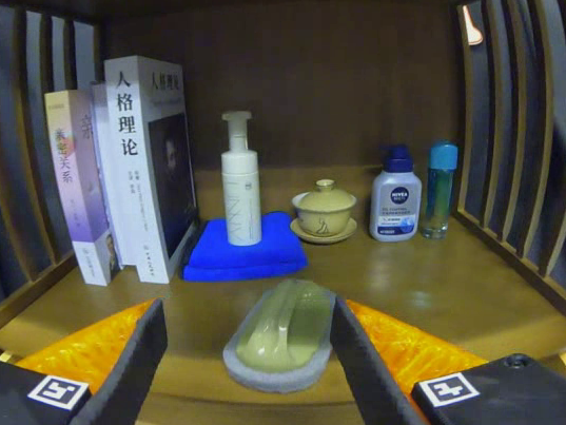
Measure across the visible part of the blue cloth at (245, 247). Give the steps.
True span ≈ 12.4 cm
Edges: (189, 254), (299, 241)
Span in pixels = √((299 - 189)² + (254 - 241)²) = 111 px
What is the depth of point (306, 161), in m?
0.480
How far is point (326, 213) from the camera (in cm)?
39.1
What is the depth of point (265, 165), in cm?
48.5
